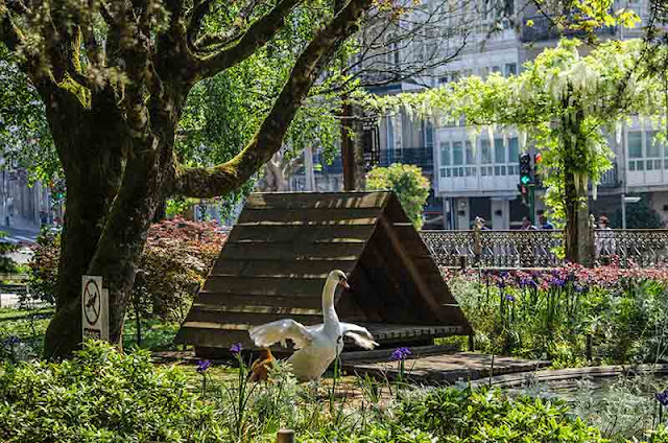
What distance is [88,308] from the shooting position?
9703mm

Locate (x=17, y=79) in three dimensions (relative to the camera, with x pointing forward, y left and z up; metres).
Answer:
(20.80, 5.18, 2.31)

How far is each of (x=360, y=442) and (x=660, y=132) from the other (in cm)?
2205

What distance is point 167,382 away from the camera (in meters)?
7.67

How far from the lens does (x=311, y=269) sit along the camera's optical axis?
14.1 meters

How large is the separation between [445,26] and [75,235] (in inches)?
806

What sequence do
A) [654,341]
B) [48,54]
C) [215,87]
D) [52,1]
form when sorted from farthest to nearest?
[215,87], [654,341], [48,54], [52,1]

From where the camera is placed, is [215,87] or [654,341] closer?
[654,341]

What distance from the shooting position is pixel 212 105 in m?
23.8

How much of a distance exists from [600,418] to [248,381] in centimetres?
375

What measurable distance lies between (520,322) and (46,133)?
451 inches

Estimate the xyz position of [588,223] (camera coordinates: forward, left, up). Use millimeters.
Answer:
(25656, -5127, -32)

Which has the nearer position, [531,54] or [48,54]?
[48,54]

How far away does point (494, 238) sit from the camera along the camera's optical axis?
96.8ft

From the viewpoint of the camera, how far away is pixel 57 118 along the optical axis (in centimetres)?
1206

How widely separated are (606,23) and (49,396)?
897 centimetres

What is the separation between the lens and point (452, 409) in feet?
22.2

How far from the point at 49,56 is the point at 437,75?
17.2 m

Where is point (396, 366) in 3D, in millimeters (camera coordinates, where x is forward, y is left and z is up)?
(12969, -633, -1474)

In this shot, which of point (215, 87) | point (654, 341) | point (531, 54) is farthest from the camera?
point (531, 54)

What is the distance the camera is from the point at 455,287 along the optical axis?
17719mm

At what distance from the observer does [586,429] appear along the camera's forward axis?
6.28 m

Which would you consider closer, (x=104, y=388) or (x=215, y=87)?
(x=104, y=388)
